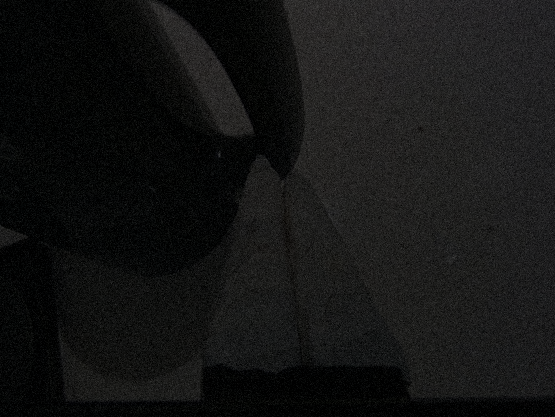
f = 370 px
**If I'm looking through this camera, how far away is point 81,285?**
27.7 centimeters

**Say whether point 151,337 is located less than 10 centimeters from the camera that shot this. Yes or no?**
no

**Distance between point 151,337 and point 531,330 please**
24.0 centimeters

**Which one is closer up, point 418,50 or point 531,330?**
point 531,330

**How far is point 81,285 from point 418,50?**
32.2 centimeters

